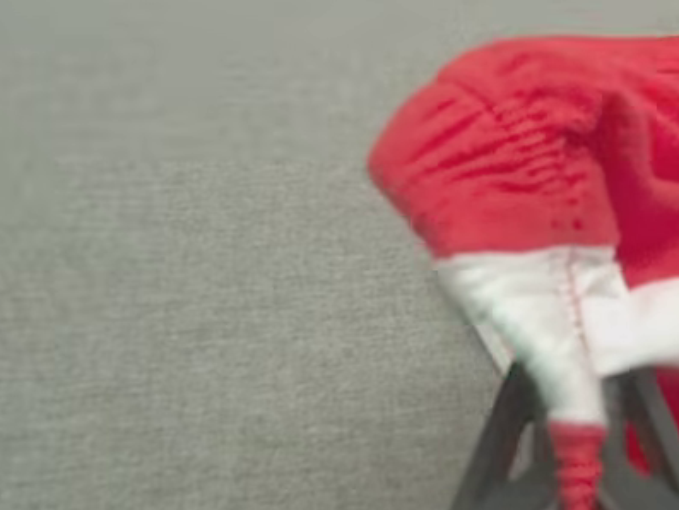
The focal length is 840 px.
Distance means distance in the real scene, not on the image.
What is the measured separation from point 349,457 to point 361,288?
0.05m

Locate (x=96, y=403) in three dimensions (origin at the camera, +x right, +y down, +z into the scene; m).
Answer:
(-0.053, 0.034, 0.212)

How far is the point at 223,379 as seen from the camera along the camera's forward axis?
0.696ft

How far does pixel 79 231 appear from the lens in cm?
25.9

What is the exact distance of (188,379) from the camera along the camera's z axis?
214mm

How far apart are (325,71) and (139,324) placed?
133mm

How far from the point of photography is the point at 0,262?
0.25m

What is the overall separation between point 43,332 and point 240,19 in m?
0.18

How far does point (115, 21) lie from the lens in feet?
1.20

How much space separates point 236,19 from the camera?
363mm

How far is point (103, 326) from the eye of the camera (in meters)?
0.23

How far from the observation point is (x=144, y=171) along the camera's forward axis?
0.28 metres

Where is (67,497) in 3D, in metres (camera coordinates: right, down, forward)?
(-0.055, 0.051, 0.194)

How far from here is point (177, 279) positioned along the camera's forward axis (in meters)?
0.24

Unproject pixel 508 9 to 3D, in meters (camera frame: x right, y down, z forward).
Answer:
(0.072, -0.106, 0.362)
